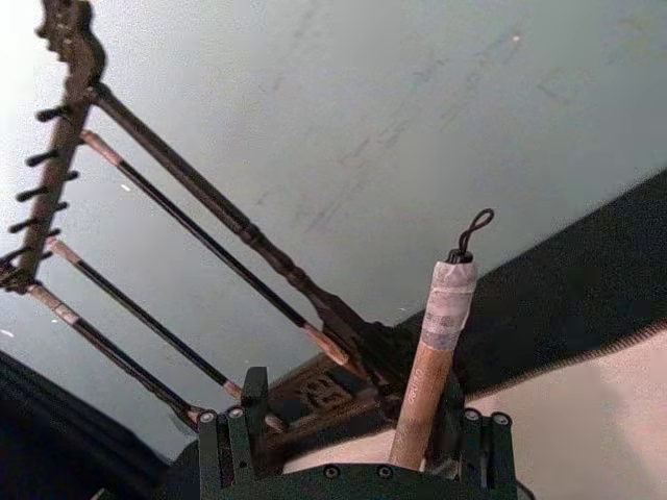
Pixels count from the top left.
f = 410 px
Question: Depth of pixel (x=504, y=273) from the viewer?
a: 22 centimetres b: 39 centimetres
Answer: b

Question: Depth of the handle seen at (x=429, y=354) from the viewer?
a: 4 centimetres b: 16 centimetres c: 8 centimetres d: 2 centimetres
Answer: b

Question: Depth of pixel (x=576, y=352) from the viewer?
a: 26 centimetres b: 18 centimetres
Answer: a

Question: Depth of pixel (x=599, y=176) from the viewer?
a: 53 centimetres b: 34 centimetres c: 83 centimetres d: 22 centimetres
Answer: b

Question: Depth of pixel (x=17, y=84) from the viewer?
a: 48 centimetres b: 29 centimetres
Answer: a

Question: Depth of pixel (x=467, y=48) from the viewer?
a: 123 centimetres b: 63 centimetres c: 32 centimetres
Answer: c

